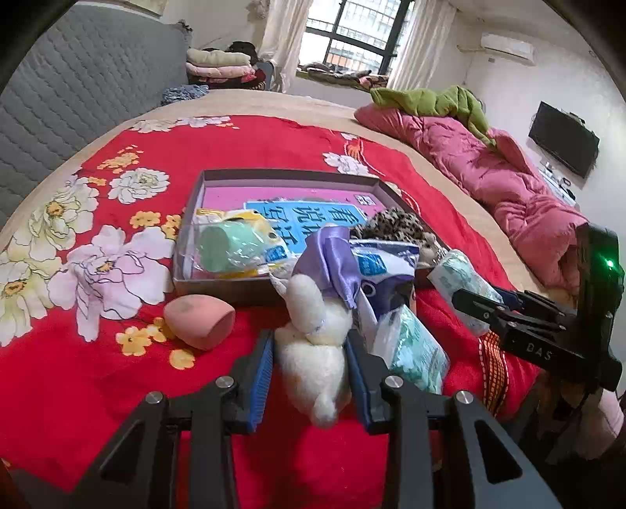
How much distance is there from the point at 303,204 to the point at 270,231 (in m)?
0.119

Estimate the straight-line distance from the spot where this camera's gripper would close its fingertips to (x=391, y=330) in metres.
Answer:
0.057

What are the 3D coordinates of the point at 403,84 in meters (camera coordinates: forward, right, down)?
(2.150, 1.175, -2.382)

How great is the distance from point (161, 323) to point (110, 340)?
4.7 cm

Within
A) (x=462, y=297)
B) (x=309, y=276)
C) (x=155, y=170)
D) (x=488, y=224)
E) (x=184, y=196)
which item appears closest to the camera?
(x=309, y=276)

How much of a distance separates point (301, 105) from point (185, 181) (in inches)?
43.18

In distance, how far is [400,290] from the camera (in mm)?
181

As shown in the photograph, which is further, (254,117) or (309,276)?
(254,117)

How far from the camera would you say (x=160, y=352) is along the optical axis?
0.465 ft

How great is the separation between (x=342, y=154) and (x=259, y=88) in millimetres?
1581

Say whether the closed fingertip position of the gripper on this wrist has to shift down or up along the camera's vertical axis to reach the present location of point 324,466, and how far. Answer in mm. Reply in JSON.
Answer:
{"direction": "down", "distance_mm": 94}

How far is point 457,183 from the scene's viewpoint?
0.734 m

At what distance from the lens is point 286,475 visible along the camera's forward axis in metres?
0.114

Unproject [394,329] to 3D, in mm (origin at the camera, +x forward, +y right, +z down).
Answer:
(149, 55, 37)

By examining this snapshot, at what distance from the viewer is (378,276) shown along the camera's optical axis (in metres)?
0.178

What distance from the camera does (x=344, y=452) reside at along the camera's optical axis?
0.132 m

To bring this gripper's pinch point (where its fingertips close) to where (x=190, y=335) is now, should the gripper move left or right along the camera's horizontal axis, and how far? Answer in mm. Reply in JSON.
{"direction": "left", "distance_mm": 81}

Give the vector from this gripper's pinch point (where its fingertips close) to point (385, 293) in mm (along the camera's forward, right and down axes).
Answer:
(50, 59, -20)

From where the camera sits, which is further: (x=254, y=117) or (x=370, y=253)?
(x=254, y=117)

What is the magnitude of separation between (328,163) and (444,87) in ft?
10.990

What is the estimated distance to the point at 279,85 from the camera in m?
1.957

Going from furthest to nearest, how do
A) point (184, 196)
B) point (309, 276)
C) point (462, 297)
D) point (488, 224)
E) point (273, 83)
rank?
point (273, 83) > point (488, 224) > point (184, 196) > point (462, 297) > point (309, 276)

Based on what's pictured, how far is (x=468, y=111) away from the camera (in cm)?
78.2

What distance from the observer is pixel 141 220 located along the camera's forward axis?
232mm

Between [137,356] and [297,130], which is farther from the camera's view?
[297,130]

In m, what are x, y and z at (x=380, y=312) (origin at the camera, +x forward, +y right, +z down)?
(0.183, 0.055, 0.031)

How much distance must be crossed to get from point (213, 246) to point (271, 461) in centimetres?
16.0
